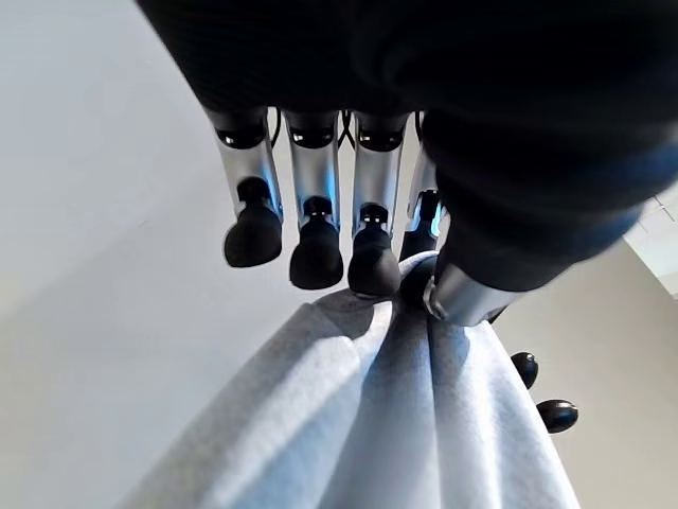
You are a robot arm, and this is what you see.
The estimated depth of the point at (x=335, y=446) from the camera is 0.080 meters.
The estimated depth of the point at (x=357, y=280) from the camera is 0.117 meters.
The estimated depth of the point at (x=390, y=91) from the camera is 0.066 meters.
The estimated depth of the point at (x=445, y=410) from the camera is 0.091 meters.
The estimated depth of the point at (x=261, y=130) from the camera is 0.116 meters.
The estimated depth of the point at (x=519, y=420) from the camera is 0.089 meters.
